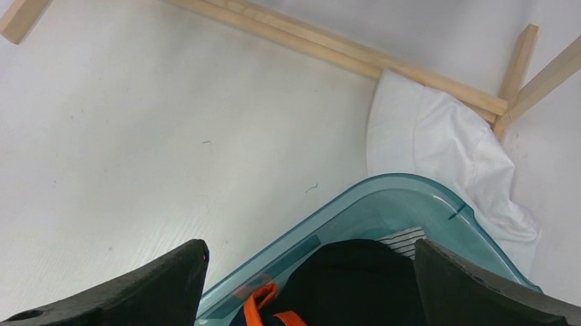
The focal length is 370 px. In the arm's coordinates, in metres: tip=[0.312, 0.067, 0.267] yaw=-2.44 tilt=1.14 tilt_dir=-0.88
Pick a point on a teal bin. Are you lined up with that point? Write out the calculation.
Teal bin: at (390, 203)
Spot straight below the gripper: (306, 277)
Error right in the picture ≈ 0.079 m
Error up in the picture ≈ 0.069 m
Picture right, in the arm's axes = (cos(yaw), sin(yaw)) = (cos(-2.44), sin(-2.44)) = (-0.764, -0.645)
Picture up, in the arm's axes = (-sin(yaw), cos(yaw)) = (0.645, -0.764)
Move = error right × picture right + error up × picture up = 0.079 × (-0.764, -0.645) + 0.069 × (0.645, -0.764) = (-0.016, -0.104) m
New position = tip + move = (0.312, 0.067) + (-0.016, -0.104) = (0.296, -0.037) m
Length of the move = √((-0.016)² + (-0.104)²) = 0.105 m
Lined up (within 0.02 m)? 0.105 ≥ 0.02, so no
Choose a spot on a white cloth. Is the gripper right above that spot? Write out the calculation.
White cloth: at (431, 139)
Spot straight below the gripper: (306, 277)
Error right in the picture ≈ 0.136 m
Error up in the picture ≈ 0.151 m
Picture right, in the arm's axes = (cos(yaw), sin(yaw)) = (cos(-2.44), sin(-2.44)) = (-0.764, -0.645)
Picture up, in the arm's axes = (-sin(yaw), cos(yaw)) = (0.645, -0.764)
Move = error right × picture right + error up × picture up = 0.136 × (-0.764, -0.645) + 0.151 × (0.645, -0.764) = (-0.007, -0.203) m
New position = tip + move = (0.312, 0.067) + (-0.007, -0.203) = (0.305, -0.136) m
Length of the move = √((-0.007)² + (-0.203)²) = 0.203 m
Lined up (within 0.02 m)? 0.203 ≥ 0.02, so no
